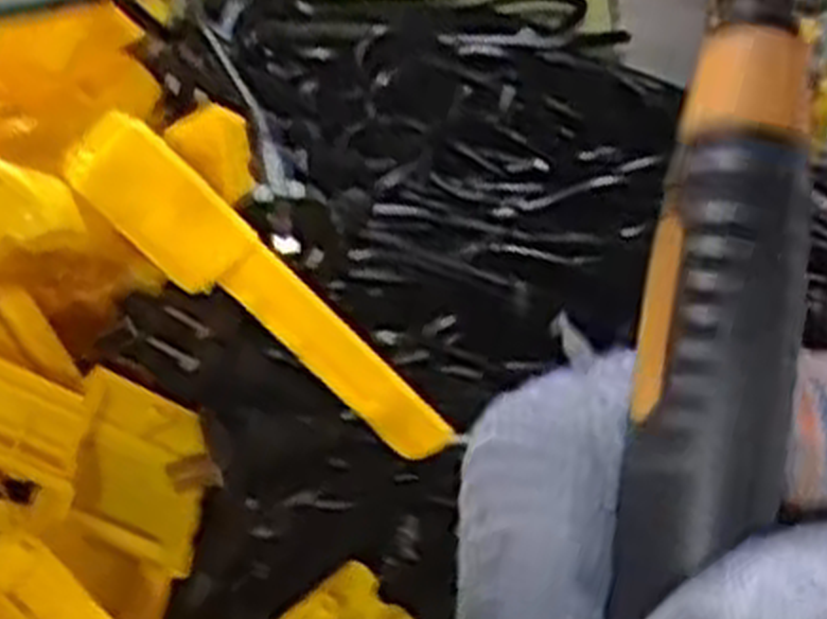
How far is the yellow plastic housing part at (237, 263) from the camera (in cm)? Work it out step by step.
Endpoints: (85, 133), (427, 456)
Actual size ≈ 14.7 cm
Size in the image = √((427 - 85)² + (456 - 133)²) = 470 px
Focal length ≈ 1290 px
Depth = focal length · actual size / size in the image = 1290 · 14.7 / 470 = 40.3 cm
